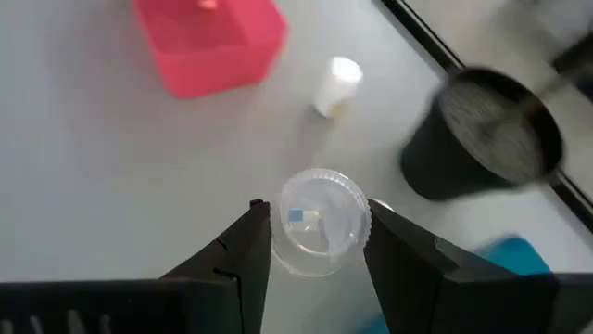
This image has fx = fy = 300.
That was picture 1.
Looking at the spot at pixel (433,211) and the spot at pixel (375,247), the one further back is the spot at pixel (433,211).
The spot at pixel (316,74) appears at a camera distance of 36.0 cm.
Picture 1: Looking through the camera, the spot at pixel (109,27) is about 32.4 cm away.
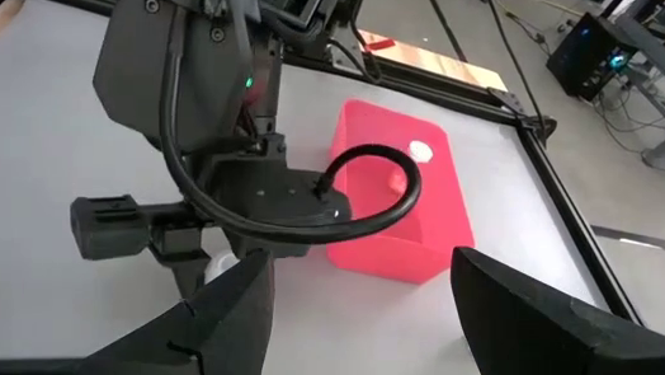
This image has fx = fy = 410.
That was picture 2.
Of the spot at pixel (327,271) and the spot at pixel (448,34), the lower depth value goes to the spot at pixel (327,271).
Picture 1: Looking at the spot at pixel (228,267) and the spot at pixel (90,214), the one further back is the spot at pixel (90,214).
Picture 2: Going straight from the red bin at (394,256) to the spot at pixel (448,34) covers 315.8 cm.
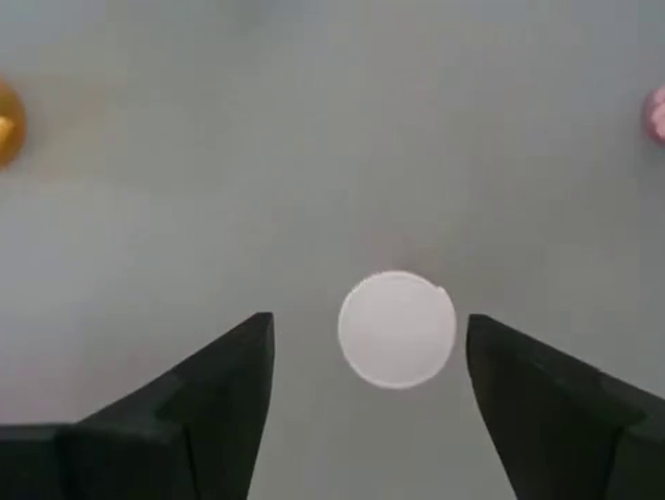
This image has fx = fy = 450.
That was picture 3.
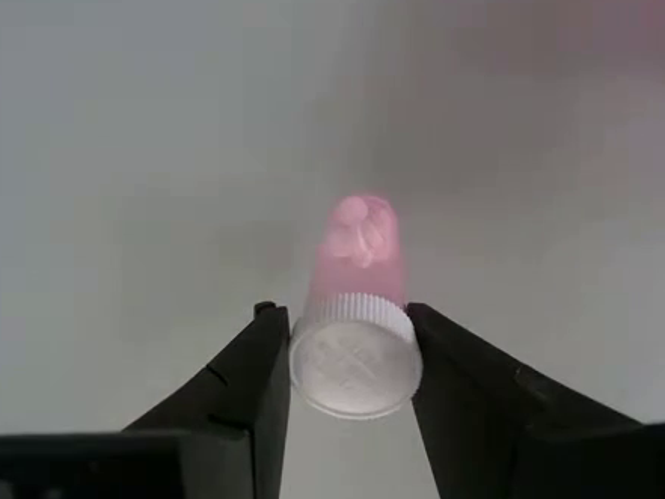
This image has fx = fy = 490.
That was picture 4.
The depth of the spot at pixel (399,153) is 15.6 cm.
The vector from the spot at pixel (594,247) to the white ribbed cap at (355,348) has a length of 11.1 cm.
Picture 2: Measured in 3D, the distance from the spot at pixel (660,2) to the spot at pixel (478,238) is 374.4 cm.
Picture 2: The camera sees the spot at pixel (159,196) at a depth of 37.0 cm.
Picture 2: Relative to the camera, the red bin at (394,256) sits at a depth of 35.9 cm.
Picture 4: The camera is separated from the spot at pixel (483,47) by 15.1 cm.
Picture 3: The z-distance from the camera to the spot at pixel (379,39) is 16.2 cm.
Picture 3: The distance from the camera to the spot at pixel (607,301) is 15.7 cm.
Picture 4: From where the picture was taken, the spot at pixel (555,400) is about 6.8 cm away.
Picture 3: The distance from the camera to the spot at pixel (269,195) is 16.5 cm.
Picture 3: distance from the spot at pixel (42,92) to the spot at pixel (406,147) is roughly 14.1 cm
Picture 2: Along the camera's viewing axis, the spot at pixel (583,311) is 7.2 cm out.
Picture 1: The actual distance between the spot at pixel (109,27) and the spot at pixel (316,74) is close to 23.0 cm.
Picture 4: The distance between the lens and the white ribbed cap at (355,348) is 9.0 cm.
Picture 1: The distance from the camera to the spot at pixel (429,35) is 41.9 cm.
